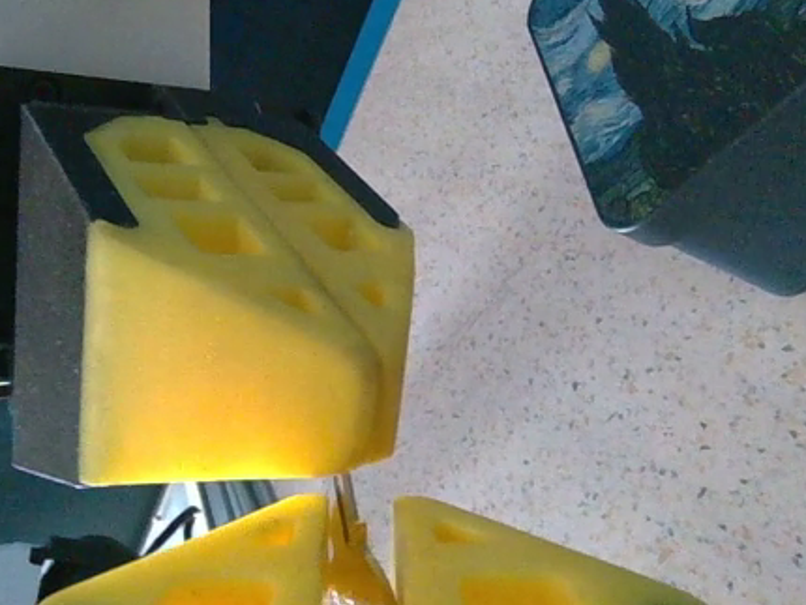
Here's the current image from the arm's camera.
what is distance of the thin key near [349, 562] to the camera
8.5cm
